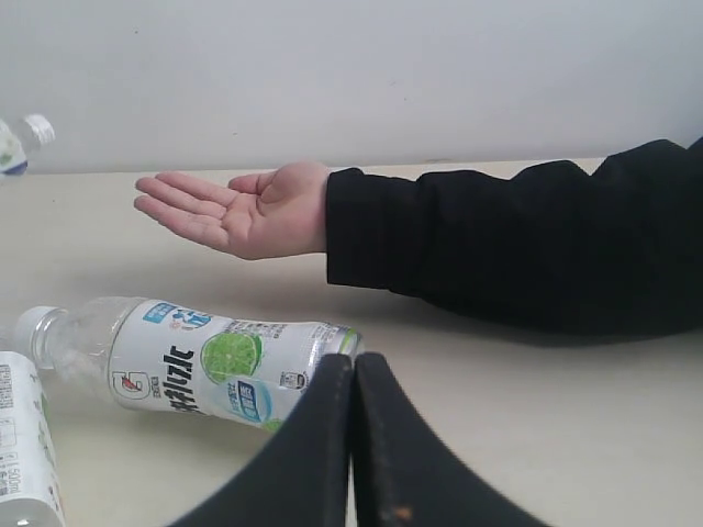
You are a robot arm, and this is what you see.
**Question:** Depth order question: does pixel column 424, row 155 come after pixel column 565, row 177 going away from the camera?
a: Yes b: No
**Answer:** a

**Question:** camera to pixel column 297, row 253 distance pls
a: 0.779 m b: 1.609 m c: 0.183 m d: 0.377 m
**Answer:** d

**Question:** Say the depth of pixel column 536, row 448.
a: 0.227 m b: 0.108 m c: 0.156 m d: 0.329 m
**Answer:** d

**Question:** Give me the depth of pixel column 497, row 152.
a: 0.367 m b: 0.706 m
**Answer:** b

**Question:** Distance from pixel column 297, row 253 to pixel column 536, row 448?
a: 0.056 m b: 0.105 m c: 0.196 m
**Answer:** c

